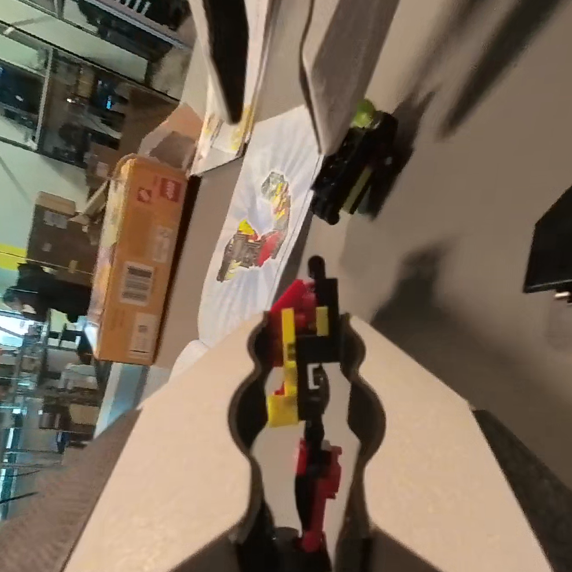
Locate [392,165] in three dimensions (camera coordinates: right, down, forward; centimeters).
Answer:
(3.7, -3.8, 16.6)

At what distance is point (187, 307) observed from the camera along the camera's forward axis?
13.61 inches

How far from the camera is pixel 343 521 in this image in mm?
136

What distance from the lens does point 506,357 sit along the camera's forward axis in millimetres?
104

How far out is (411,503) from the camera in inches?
2.72

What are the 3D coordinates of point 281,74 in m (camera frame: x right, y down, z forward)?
(-0.001, -0.112, 0.284)

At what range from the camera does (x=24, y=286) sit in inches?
147.53

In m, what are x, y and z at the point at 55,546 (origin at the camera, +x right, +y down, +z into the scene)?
(-0.034, 0.039, 0.064)

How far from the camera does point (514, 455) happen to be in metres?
0.078

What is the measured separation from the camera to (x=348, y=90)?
0.135m

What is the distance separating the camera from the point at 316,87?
134 millimetres

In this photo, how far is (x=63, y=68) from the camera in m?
5.176
